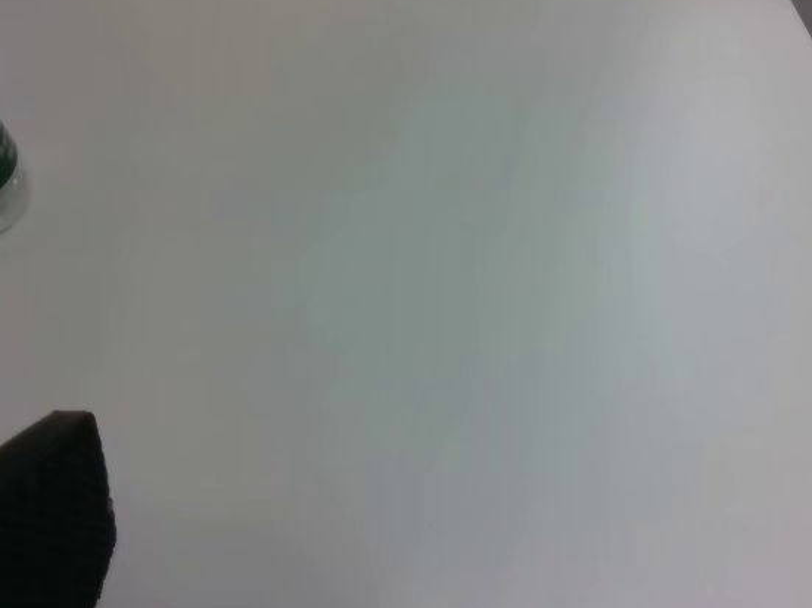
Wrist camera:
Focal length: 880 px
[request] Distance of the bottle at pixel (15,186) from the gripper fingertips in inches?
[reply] About 14.1 inches
